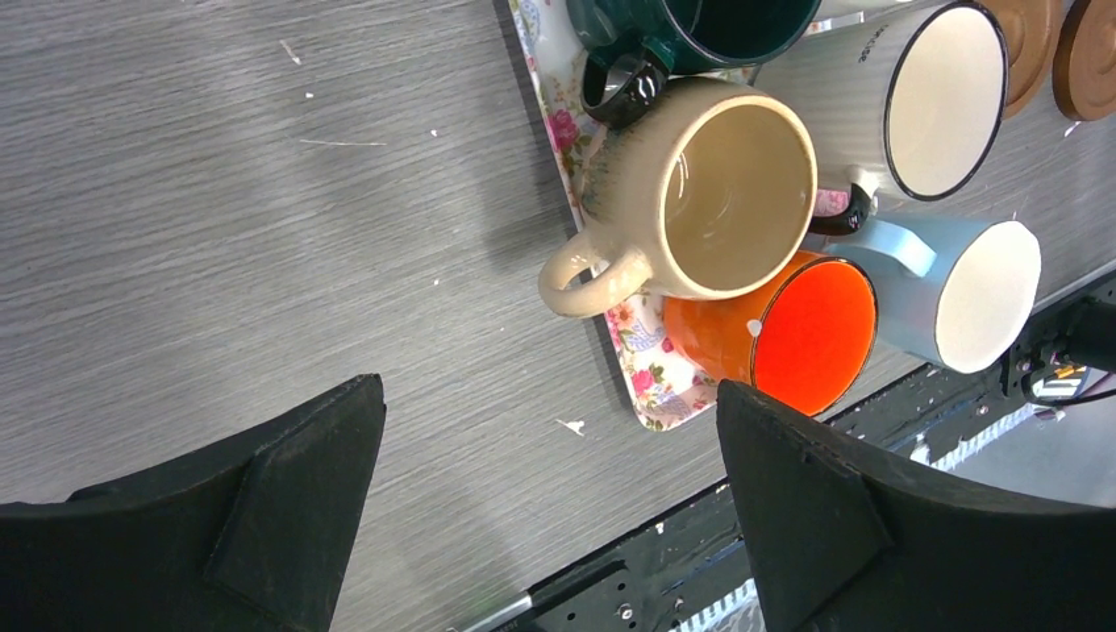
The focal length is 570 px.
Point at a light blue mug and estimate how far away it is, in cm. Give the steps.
Pixel: (950, 266)
Edge pixels: (923, 358), (933, 216)
Size in pixels = √((933 - 923)² + (358 - 216)²) = 142 px
Physical size ≈ 7.5 cm
Distance from the camera = focal length · physical size / size in pixels = 570 · 7.5 / 142 = 30.1 cm
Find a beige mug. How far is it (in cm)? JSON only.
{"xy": [699, 178], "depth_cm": 29.8}
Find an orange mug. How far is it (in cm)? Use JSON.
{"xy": [785, 339], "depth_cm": 28.0}
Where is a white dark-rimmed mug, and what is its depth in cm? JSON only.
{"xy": [892, 82], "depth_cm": 24.6}
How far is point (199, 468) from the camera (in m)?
0.085
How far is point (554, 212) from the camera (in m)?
0.309
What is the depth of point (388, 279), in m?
0.283
